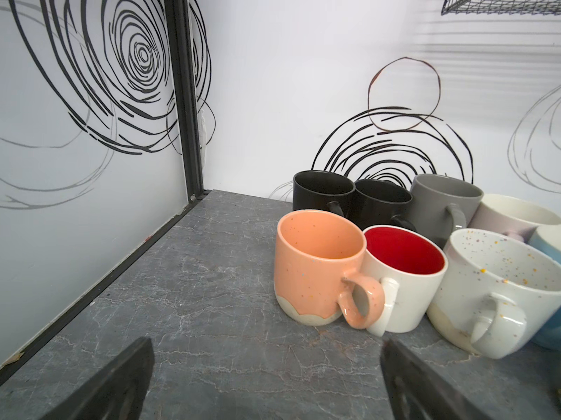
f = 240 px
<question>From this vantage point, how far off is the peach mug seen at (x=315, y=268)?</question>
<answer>The camera sees the peach mug seen at (x=315, y=268) at a depth of 211 mm.</answer>
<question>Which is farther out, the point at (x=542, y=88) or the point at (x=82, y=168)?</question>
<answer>Comparing the point at (x=82, y=168) and the point at (x=542, y=88), the more distant object is the point at (x=542, y=88).</answer>
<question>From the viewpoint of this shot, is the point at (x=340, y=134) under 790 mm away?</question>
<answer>yes</answer>
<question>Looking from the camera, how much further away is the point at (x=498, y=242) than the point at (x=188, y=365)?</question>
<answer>The point at (x=498, y=242) sits deeper in the scene than the point at (x=188, y=365), by 56 mm.</answer>
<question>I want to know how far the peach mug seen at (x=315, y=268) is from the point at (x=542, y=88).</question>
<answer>Measured point to point, the peach mug seen at (x=315, y=268) and the point at (x=542, y=88) are 495 mm apart.</answer>
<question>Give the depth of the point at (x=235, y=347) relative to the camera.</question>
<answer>The picture puts the point at (x=235, y=347) at a depth of 230 mm.</answer>
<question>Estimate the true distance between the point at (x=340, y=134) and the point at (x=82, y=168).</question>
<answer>The point at (x=340, y=134) and the point at (x=82, y=168) are 441 mm apart.</answer>
